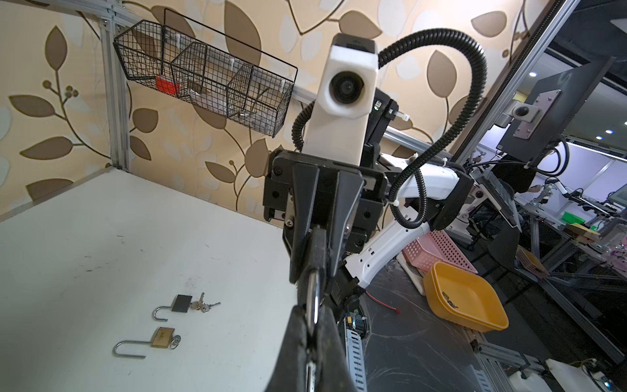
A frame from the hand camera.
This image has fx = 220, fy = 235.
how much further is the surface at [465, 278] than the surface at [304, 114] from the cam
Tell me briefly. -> Around 60.2 cm, I think.
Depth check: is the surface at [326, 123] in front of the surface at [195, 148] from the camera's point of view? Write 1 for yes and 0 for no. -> 1
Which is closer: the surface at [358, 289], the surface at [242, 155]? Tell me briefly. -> That would be the surface at [358, 289].
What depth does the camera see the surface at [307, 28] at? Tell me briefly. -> Roughly 56.4 cm.
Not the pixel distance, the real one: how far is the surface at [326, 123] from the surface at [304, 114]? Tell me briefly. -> Around 2.4 cm, point to point.
